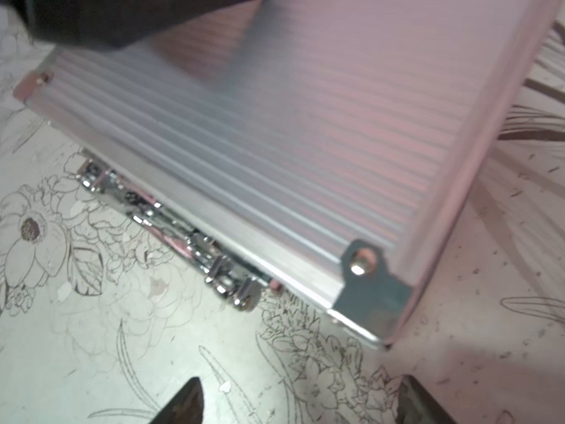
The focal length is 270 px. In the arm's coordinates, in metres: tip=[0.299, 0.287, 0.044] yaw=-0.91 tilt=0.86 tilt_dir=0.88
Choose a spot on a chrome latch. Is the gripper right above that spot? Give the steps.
Chrome latch: at (237, 282)
Spot straight below the gripper: (318, 384)
Error right in the picture ≈ -0.034 m
Error up in the picture ≈ 0.041 m
Picture right, in the arm's axes = (cos(yaw), sin(yaw)) = (cos(-0.91), sin(-0.91)) = (0.614, -0.790)
Picture up, in the arm's axes = (-sin(yaw), cos(yaw)) = (0.790, 0.614)
Move = error right · picture right + error up · picture up = -0.034 · (0.614, -0.790) + 0.041 · (0.790, 0.614) = (0.012, 0.052) m
New position = tip + move = (0.299, 0.287) + (0.012, 0.052) = (0.311, 0.339) m
Distance to move = √(0.012² + 0.052²) = 0.053 m
Lined up (within 0.02 m)? 0.053 ≥ 0.02, so no
